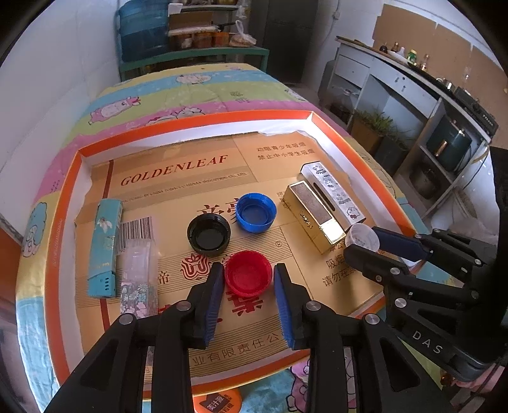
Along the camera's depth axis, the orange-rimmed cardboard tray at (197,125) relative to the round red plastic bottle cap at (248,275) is farther.
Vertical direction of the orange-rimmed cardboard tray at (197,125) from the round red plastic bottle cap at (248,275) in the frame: up
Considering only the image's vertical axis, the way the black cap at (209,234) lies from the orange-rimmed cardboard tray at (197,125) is down.
